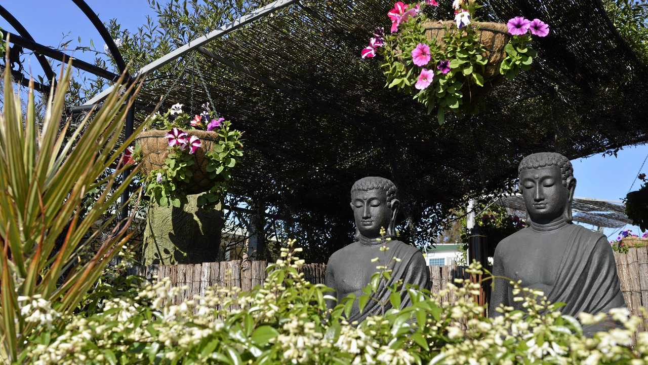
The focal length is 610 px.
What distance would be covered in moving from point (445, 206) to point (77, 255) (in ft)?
20.7

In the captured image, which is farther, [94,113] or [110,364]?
[94,113]

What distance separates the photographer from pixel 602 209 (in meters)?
11.1

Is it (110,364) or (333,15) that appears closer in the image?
(110,364)

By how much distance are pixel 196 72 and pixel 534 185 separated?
2.90 meters

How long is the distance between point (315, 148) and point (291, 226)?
4.06ft

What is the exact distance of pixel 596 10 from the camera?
13.6 ft

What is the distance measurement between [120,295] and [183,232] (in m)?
2.33

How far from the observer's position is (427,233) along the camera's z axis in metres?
7.73

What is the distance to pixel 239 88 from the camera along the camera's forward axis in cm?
511

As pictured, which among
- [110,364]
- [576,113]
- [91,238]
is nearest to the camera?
[110,364]

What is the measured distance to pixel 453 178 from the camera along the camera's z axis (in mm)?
7270

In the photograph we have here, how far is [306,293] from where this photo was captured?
1743 mm

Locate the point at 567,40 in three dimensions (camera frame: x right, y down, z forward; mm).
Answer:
(1779, -1035, 4426)

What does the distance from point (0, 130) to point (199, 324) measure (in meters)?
1.05

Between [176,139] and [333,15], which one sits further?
[333,15]

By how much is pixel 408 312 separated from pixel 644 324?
2.93 meters

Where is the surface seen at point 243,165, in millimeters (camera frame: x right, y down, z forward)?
(-851, -179, 6379)

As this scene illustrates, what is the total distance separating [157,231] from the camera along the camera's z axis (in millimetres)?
4691

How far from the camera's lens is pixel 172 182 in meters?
3.70

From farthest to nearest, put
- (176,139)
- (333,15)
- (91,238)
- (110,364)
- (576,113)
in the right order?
(576,113), (333,15), (176,139), (91,238), (110,364)

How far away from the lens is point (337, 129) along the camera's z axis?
5984mm

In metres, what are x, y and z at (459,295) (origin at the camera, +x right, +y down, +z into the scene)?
(0.35, 0.29, 1.55)
